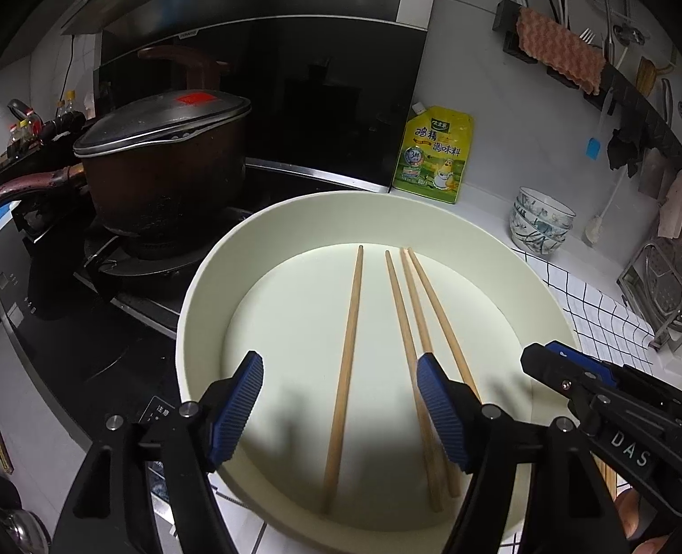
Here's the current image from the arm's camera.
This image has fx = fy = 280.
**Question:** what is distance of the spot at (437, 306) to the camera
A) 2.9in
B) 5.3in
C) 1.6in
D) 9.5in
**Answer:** D)

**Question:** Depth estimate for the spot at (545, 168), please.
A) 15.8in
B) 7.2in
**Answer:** A)

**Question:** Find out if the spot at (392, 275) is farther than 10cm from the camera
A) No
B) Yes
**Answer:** B)

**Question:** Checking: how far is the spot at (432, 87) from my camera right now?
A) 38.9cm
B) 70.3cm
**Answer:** A)

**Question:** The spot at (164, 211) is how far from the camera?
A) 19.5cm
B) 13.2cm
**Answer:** A)

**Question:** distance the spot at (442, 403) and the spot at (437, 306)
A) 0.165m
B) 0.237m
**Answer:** A)

